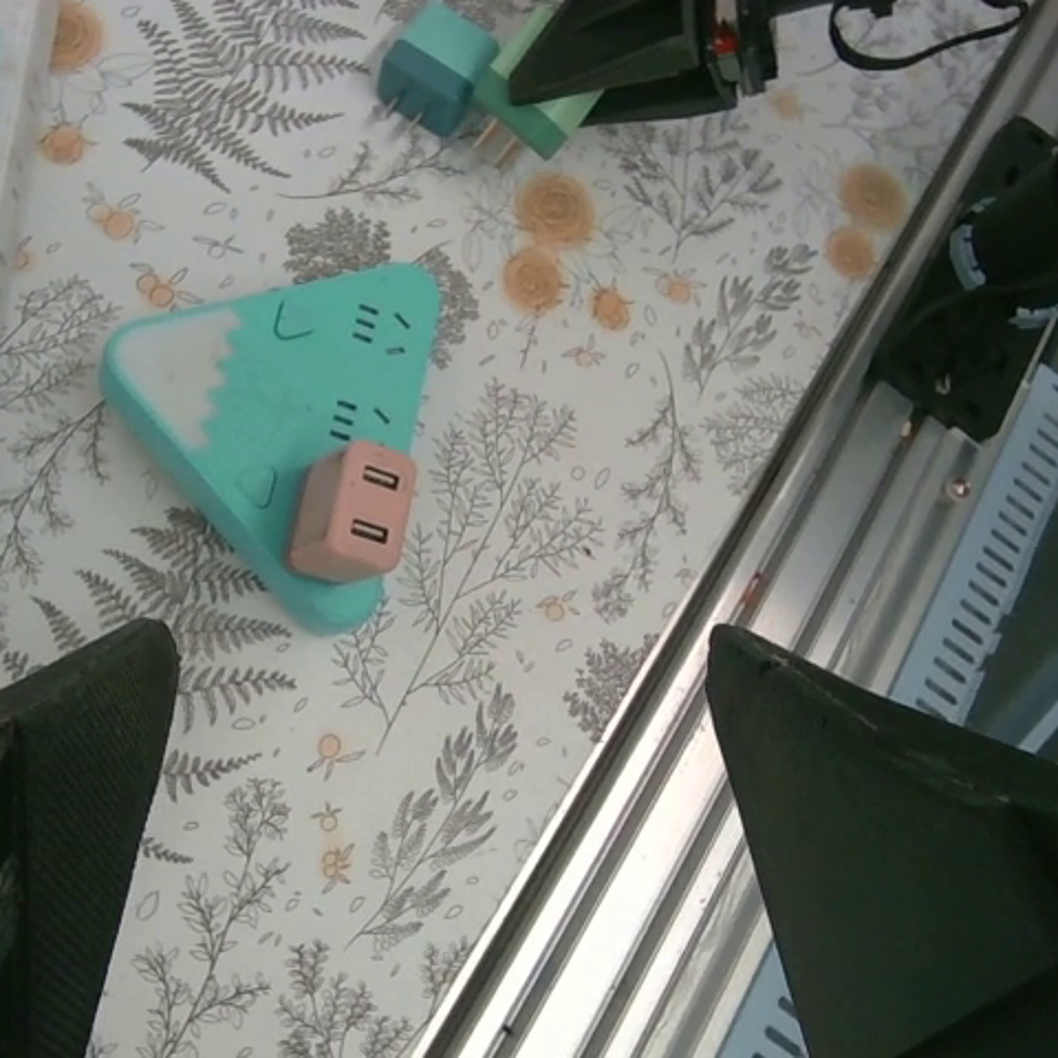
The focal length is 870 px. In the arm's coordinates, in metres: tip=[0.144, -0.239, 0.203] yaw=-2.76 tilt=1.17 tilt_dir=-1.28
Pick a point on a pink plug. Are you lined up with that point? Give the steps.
Pink plug: pixel (358, 497)
Where the gripper would land if lowered vertically: (340, 721)
Offset right in the picture ≈ -0.004 m
Offset up in the picture ≈ 0.063 m
Picture right, in the arm's axes = (cos(yaw), sin(yaw)) = (cos(-2.76), sin(-2.76)) = (-0.928, -0.372)
Picture up, in the arm's axes = (-sin(yaw), cos(yaw)) = (0.372, -0.928)
Move = offset right × picture right + offset up × picture up = -0.004 × (-0.928, -0.372) + 0.063 × (0.372, -0.928) = (0.027, -0.057) m
New position = tip + move = (0.144, -0.239) + (0.027, -0.057) = (0.171, -0.296) m
Distance to move = √(0.027² + (-0.057)²) = 0.063 m
Lined up (within 0.02 m)? 0.063 ≥ 0.02, so no
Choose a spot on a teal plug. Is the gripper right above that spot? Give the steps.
Teal plug: pixel (430, 71)
Where the gripper would land if lowered vertically: (340, 721)
Offset right in the picture ≈ 0.027 m
Offset up in the picture ≈ 0.282 m
Picture right, in the arm's axes = (cos(yaw), sin(yaw)) = (cos(-2.76), sin(-2.76)) = (-0.928, -0.372)
Picture up, in the arm's axes = (-sin(yaw), cos(yaw)) = (0.372, -0.928)
Move = offset right × picture right + offset up × picture up = 0.027 × (-0.928, -0.372) + 0.282 × (0.372, -0.928) = (0.080, -0.272) m
New position = tip + move = (0.144, -0.239) + (0.080, -0.272) = (0.224, -0.511) m
Distance to move = √(0.080² + (-0.272)²) = 0.284 m
Lined up (within 0.02 m)? 0.284 ≥ 0.02, so no
